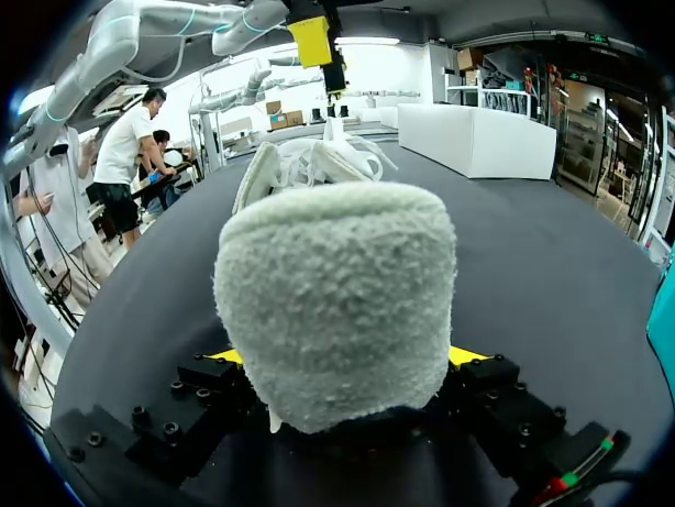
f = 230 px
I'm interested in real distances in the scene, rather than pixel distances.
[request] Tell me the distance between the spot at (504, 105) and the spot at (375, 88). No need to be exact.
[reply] 220 cm
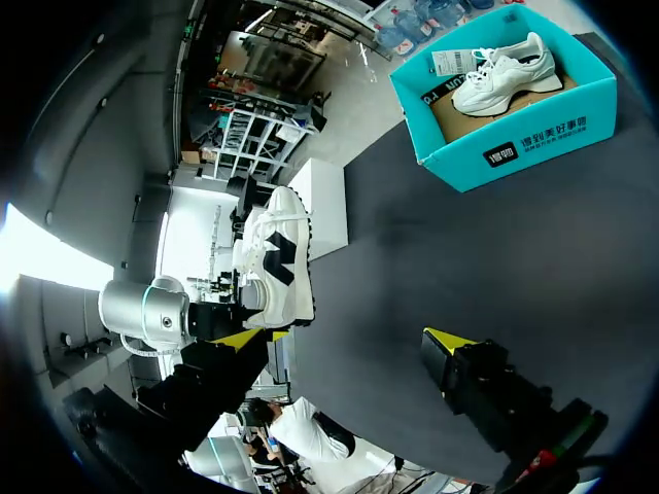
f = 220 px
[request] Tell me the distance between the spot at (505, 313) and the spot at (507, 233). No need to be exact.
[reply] 14 cm
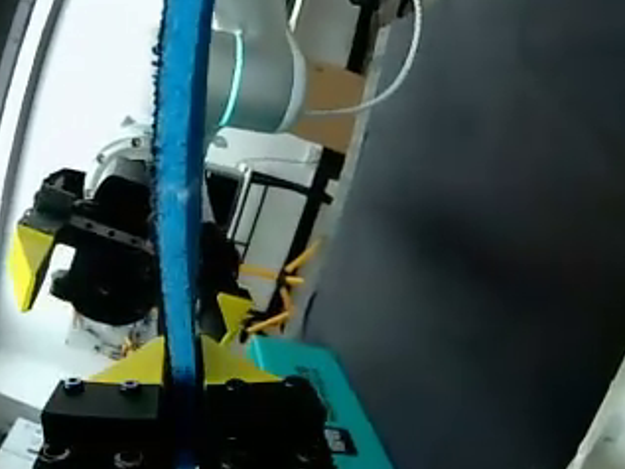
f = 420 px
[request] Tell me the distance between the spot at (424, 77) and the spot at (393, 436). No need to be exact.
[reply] 57 cm
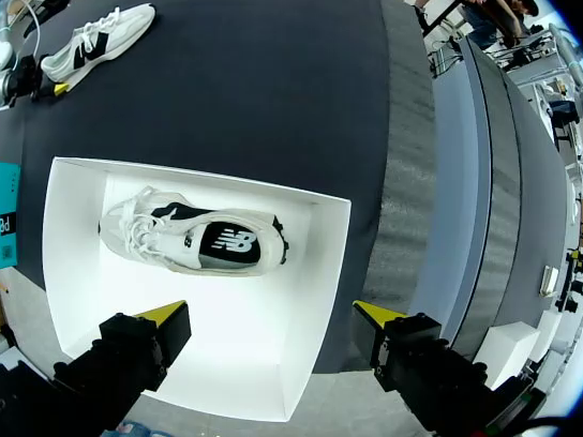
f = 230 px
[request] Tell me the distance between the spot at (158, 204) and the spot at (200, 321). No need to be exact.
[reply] 21 cm
